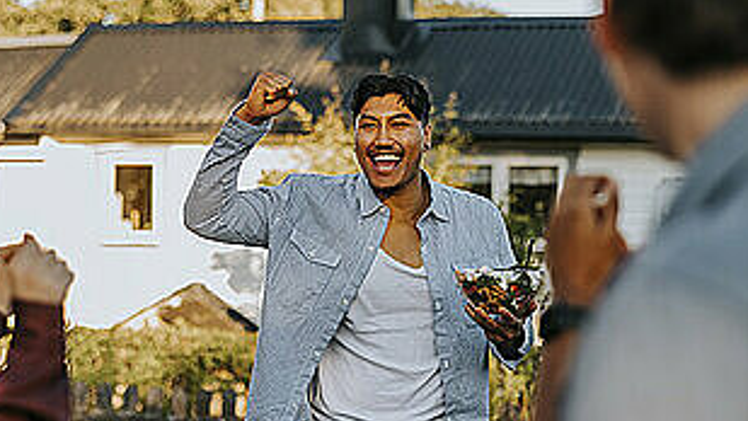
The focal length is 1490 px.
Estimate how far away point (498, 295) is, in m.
4.078
